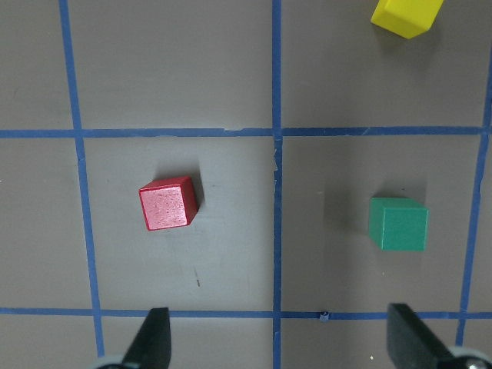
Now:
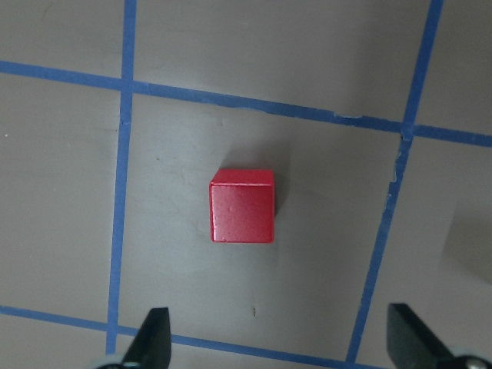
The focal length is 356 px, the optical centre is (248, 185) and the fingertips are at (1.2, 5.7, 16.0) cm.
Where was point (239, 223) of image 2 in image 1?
[164, 214]
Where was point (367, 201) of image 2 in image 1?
[260, 187]
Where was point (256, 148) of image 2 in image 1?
[175, 162]
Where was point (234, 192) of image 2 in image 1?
[157, 193]
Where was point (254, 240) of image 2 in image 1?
[177, 224]
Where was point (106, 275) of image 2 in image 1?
[86, 272]
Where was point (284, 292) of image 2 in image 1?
[216, 264]
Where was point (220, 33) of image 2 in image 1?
[135, 88]
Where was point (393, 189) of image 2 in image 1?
[277, 176]
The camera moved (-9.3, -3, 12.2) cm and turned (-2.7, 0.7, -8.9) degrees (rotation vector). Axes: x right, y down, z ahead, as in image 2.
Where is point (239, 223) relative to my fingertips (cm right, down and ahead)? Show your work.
Same point in image 1: (164, 214)
Lens distortion: small
With the camera's turn undone = (164, 214) rotated by (2.7, -0.7, 8.9) degrees = (157, 184)
Shift in x = 157 - 239 = -82 px
Pixels from centre = 157 - 248 = -91 px
Depth = (focal length * move right - pixels from centre * move ahead) / shift = (356 * (-9.3) - (-91) * 12.2) / (-82) = (-3310.8 - (-1110.2)) / (-82) = -2200.6 / (-82) = 26.8 cm
Right of the camera = (x - centre x) * depth / focal length = (239 - 248) * 26.8 / 356 = -0.7 cm
Down from the camera = (y - centre y) * depth / focal length = (223 - 185) * 26.8 / 356 = 2.9 cm
Offset = (right, down, depth) - fingertips = (-0.7, 2.9, 26.8) - (1.2, 5.7, 16.0) = (-1.9, -2.8, 10.8) cm
If I closed now, would that point be between the fingertips? no
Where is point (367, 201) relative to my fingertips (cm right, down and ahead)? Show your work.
Same point in image 1: (260, 187)
Lens distortion: small
With the camera's turn undone = (260, 187) rotated by (2.7, -0.7, 8.9) degrees = (257, 172)
Shift in x = 257 - 367 = -110 px
Pixels from centre = 257 - 248 = 9 px
Depth = (focal length * move right - pixels from centre * move ahead) / shift = (356 * (-9.3) - 9 * 12.2) / (-110) = (-3310.8 - 109.8) / (-110) = -3420.6 / (-110) = 31.1 cm
Right of the camera = (x - centre x) * depth / focal length = (367 - 248) * 31.1 / 356 = 10.4 cm
Down from the camera = (y - centre y) * depth / focal length = (201 - 185) * 31.1 / 356 = 1.4 cm
Offset = (right, down, depth) - fingertips = (10.4, 1.4, 31.1) - (1.2, 5.7, 16.0) = (9.2, -4.3, 15.1) cm
If I closed now, would that point be between the fingertips? no
